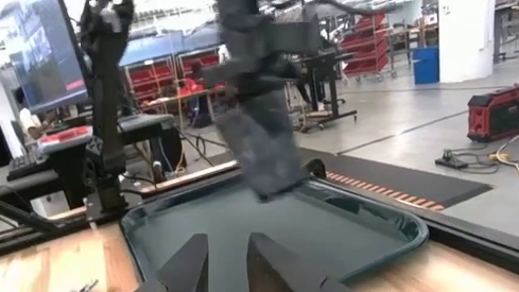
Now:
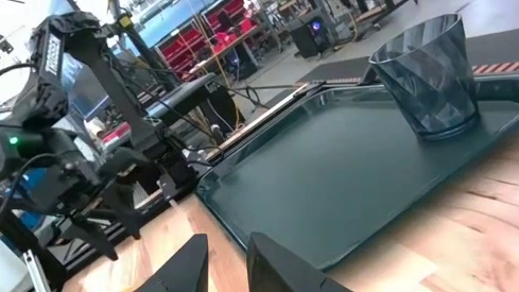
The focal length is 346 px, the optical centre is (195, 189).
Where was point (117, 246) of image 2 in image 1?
[18, 252]
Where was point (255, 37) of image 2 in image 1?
[219, 95]
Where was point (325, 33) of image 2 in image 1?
[278, 115]
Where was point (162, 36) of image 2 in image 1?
[136, 61]
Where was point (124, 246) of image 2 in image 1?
[26, 255]
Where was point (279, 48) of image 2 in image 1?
[236, 112]
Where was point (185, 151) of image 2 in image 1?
[120, 176]
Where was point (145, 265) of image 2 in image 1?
[42, 282]
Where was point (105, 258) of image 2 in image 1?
[0, 261]
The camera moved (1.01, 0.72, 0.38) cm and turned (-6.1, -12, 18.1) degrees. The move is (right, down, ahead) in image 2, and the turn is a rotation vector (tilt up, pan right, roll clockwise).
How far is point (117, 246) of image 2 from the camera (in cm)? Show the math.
Same point in image 1: (18, 252)
Lens distortion: small
With the camera's turn undone = (18, 252) rotated by (6.1, 12, -18.1) degrees = (123, 248)
Disparity in x = 123 − 117 = 6 px, too small to triangulate
Depth ≈ 74.4 cm
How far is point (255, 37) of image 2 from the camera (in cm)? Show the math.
Same point in image 1: (219, 95)
Lens distortion: small
With the camera's turn undone = (219, 95) rotated by (6.1, 12, -18.1) degrees = (256, 36)
Disparity in x = 256 − 255 = 1 px, too small to triangulate
Depth ≈ 498.3 cm
